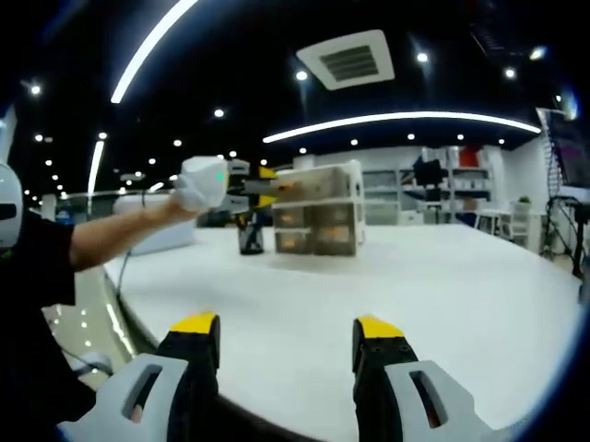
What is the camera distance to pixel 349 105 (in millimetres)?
2957

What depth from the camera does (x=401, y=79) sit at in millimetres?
1938

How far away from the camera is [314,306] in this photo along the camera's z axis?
0.244 metres

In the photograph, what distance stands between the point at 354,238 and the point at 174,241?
0.756 m

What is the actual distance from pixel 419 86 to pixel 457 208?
3.040 meters

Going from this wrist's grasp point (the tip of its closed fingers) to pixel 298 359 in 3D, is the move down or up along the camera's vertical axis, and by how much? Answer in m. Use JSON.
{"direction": "down", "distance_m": 0.061}

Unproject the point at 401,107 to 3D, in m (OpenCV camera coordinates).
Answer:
(2.102, -2.267, 2.712)

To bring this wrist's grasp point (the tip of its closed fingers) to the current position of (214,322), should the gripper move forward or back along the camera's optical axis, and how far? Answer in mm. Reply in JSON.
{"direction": "back", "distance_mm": 32}

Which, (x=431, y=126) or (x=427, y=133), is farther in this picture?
(x=427, y=133)

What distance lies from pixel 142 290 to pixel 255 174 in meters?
0.322

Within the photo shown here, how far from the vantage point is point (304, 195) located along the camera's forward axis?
48.0 cm

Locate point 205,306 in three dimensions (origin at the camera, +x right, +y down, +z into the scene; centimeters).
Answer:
(-12.4, 11.6, 25.2)

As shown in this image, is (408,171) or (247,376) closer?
(247,376)

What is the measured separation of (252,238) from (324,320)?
41.2 cm

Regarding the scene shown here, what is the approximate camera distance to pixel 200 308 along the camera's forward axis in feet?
0.799

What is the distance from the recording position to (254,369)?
0.432 feet

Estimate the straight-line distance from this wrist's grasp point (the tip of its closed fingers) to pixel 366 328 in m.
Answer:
0.050

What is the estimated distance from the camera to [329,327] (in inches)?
7.50

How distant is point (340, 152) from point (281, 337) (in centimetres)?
574.5

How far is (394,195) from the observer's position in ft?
14.680

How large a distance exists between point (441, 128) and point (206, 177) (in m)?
5.335

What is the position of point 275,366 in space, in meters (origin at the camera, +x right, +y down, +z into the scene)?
(-0.012, 0.119, 0.137)

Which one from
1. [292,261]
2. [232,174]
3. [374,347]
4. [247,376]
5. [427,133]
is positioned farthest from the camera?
[427,133]

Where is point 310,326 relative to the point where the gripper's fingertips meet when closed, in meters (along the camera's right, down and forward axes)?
(0.012, 0.054, 0.069)

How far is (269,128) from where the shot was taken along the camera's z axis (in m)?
3.910

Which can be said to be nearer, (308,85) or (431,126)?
(308,85)

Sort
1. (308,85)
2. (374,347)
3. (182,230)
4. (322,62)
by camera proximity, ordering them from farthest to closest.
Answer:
(308,85), (322,62), (182,230), (374,347)
